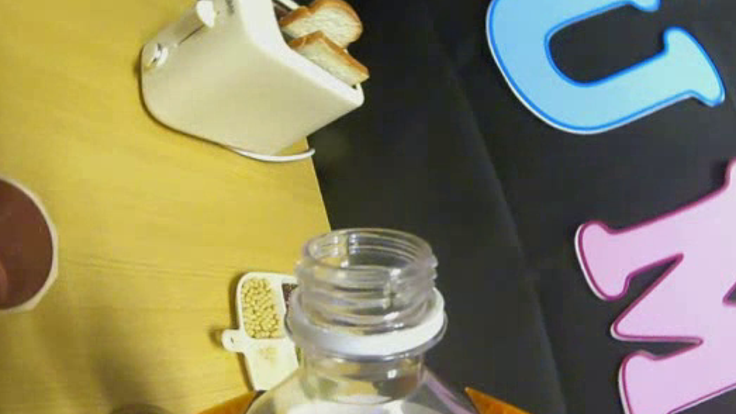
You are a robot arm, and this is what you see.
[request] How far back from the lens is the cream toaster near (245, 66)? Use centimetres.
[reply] The cream toaster near (245, 66) sits about 39.4 centimetres away.
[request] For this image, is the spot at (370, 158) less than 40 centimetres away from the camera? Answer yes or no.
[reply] No.
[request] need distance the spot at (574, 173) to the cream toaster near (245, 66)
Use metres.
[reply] Roughly 0.432 metres in a straight line.
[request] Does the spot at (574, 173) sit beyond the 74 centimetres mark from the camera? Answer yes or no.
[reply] No.
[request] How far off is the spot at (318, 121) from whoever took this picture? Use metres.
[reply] Close to 0.523 metres.
